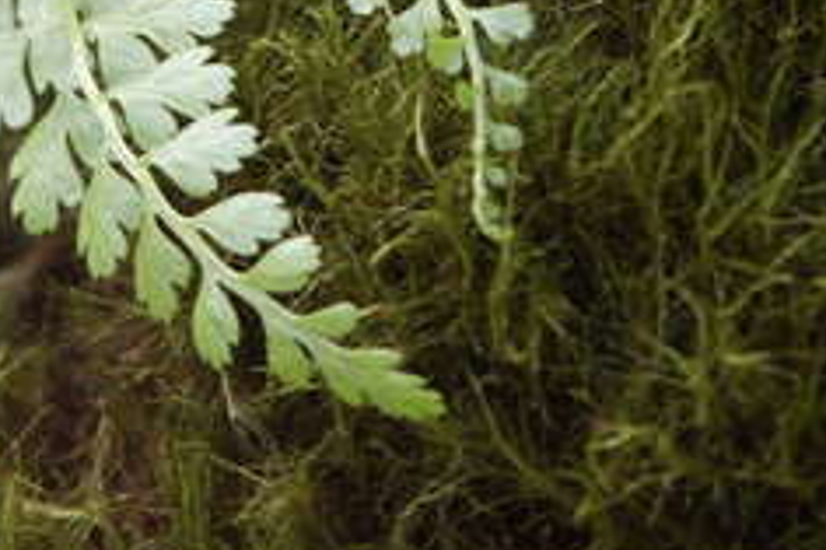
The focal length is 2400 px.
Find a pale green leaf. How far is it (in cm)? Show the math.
Pixel: (50, 166)
Endpoints: (29, 229), (75, 99)
Size in pixels = sqrt((75 - 29)^2 + (229 - 99)^2) = 138 px
True size: about 1.0 cm
Depth = focal length * true size / size in pixels = 2400 * 1.0 / 138 = 17.4 cm
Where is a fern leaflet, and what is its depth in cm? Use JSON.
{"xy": [127, 106], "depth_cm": 17.7}
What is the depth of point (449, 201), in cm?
17.2
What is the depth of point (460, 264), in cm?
17.5
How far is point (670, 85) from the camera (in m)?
0.17
